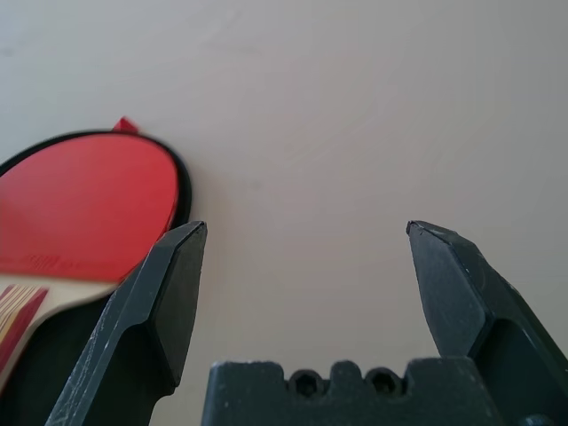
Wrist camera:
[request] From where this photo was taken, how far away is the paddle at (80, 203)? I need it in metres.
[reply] Around 0.276 metres.
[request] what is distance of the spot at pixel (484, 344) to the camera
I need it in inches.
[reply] Around 3.1 inches.
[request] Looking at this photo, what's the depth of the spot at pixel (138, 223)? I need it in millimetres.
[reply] Around 261 millimetres.
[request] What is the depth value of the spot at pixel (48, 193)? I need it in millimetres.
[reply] Around 284 millimetres.
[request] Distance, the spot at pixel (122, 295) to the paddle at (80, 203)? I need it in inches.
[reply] Around 9.0 inches.
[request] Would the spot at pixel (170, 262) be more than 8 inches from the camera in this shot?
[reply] Nope.
